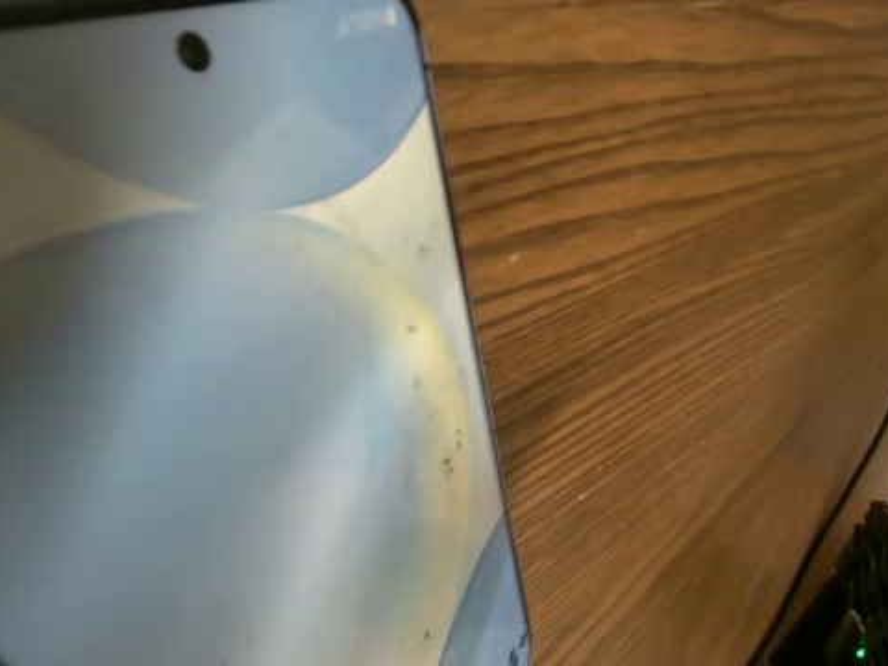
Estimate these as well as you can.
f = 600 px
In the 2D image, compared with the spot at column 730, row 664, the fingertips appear higher.
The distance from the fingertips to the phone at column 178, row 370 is 2.2 in.
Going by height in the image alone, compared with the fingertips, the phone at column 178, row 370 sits higher.
